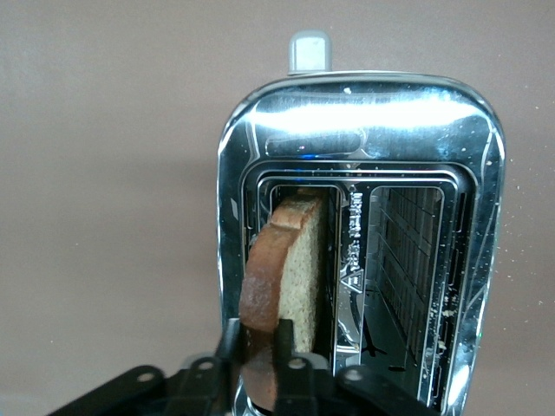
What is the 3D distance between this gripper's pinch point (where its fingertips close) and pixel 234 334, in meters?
0.022

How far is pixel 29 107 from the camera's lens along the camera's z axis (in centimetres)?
35.5

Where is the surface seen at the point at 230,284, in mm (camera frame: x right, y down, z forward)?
(-28, 41, 191)

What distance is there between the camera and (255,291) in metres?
0.146

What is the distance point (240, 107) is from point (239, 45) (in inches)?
7.51

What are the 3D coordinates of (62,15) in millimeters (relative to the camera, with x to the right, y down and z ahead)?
(-215, -194, 329)

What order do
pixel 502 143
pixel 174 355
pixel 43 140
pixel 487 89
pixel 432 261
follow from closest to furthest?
pixel 502 143, pixel 432 261, pixel 487 89, pixel 43 140, pixel 174 355

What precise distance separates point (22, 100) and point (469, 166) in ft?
1.392

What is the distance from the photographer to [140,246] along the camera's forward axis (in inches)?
15.27

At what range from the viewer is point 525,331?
382mm

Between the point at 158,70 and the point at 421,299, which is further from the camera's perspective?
the point at 158,70

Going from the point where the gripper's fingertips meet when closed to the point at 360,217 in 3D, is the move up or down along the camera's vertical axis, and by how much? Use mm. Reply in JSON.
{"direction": "up", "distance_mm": 59}

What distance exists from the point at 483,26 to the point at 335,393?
0.348m

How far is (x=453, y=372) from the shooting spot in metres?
0.195

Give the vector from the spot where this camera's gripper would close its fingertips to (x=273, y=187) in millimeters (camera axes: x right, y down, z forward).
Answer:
(7, -75, 11)

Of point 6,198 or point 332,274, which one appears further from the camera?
point 6,198

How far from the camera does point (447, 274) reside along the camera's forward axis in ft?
0.594

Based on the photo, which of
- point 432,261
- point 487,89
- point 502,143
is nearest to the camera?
point 502,143

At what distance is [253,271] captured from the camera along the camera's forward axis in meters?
0.149

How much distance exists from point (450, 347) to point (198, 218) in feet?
0.894

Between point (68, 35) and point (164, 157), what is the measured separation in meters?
0.149

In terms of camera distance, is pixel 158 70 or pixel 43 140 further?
pixel 43 140

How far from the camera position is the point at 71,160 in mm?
367

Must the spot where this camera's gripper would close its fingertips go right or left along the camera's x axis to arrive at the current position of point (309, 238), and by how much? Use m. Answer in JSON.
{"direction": "right", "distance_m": 0.025}

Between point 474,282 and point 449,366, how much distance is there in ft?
0.179

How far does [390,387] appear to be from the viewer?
103mm

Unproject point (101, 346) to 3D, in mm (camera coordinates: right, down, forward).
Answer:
(-231, 173, 429)
